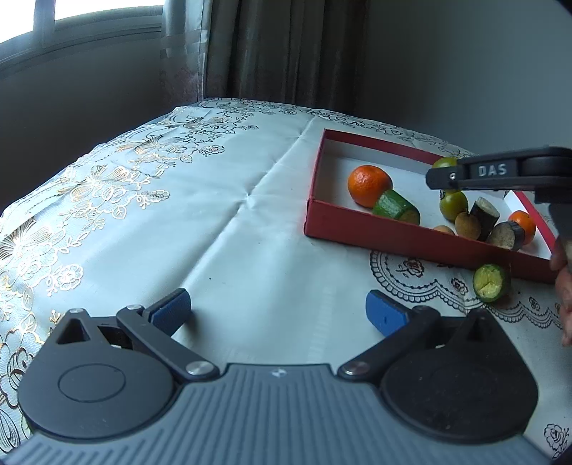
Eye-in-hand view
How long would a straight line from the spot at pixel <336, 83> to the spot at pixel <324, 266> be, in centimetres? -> 112.5 centimetres
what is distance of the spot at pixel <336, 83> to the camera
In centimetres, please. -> 105.9 centimetres
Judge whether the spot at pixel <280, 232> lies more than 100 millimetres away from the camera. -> Yes
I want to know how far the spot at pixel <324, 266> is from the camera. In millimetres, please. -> 188 millimetres
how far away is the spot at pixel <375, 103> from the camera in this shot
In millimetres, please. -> 1125 millimetres
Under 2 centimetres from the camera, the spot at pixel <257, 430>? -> No
